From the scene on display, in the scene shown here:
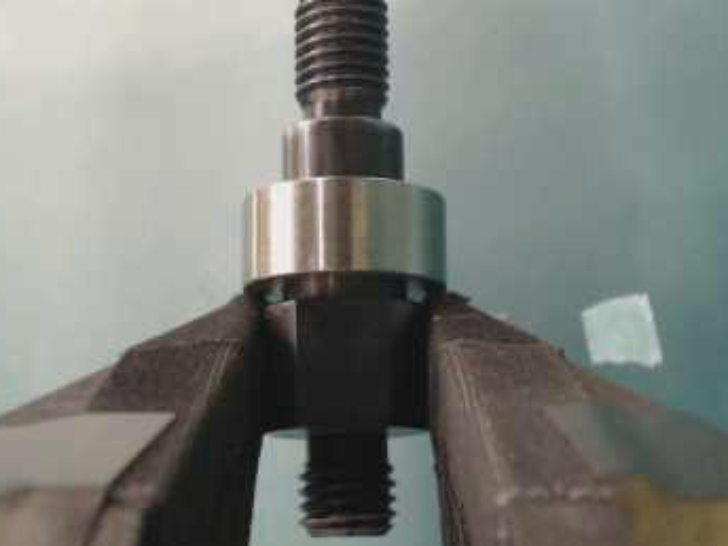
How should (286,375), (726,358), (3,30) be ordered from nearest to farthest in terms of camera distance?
(286,375)
(726,358)
(3,30)

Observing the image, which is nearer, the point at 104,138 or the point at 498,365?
the point at 498,365

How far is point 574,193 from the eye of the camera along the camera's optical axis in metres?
0.234

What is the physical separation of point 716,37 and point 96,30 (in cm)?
11.9

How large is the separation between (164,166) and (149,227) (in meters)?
0.013

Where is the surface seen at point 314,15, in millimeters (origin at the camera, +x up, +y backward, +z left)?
(30, -161, 6)

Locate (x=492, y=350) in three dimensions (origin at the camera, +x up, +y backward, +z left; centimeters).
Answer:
(-0.7, -12.9, -1.2)

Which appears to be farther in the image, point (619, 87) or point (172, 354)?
point (619, 87)

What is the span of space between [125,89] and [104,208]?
0.026m

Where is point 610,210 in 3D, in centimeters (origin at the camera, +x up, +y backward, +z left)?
(1.0, -23.1, -4.1)

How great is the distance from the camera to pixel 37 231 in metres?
0.253

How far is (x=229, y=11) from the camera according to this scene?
26.8 centimetres

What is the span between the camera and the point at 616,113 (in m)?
0.240

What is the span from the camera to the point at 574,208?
23.2 cm

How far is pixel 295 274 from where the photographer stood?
0.153 meters

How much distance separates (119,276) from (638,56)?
0.100 meters

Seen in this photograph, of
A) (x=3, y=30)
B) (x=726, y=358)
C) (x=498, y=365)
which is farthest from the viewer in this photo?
(x=3, y=30)

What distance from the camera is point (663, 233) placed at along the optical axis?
8.93 inches

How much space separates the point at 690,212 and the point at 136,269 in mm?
96

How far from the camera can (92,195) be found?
25.4cm

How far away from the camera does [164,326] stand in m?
0.238

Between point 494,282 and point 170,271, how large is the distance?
57 mm
